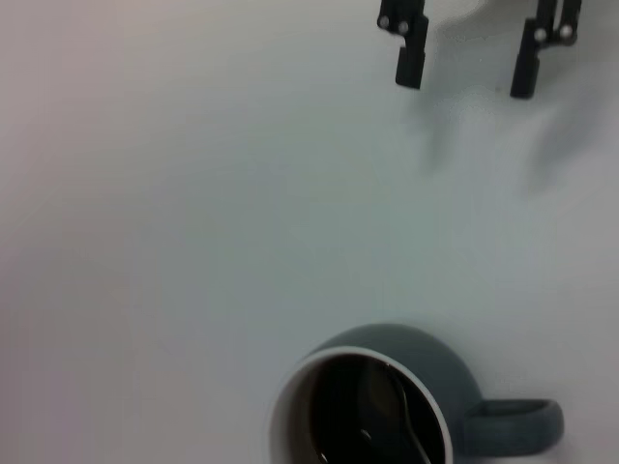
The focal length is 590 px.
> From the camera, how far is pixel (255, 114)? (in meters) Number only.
0.356
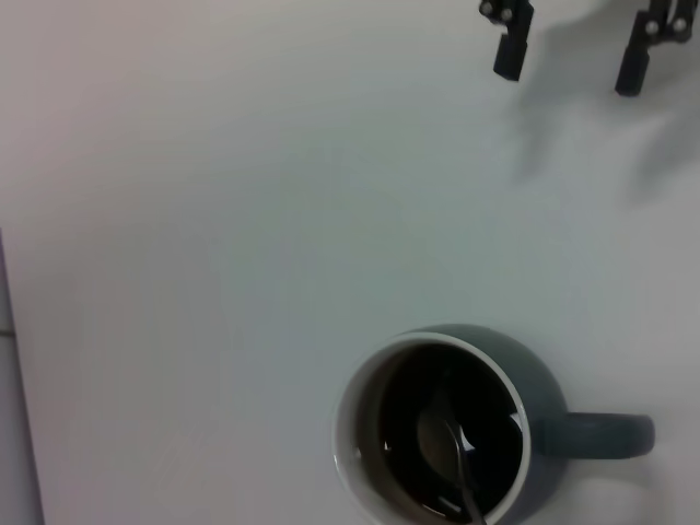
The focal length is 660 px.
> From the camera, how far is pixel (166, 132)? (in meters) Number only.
0.454
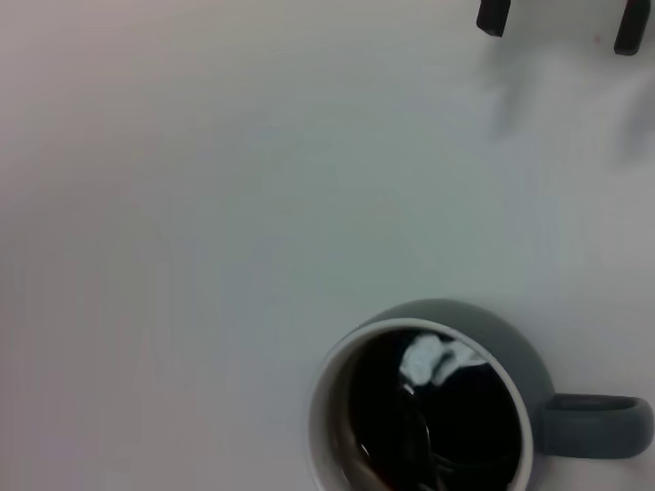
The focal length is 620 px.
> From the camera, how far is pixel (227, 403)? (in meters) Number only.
0.327
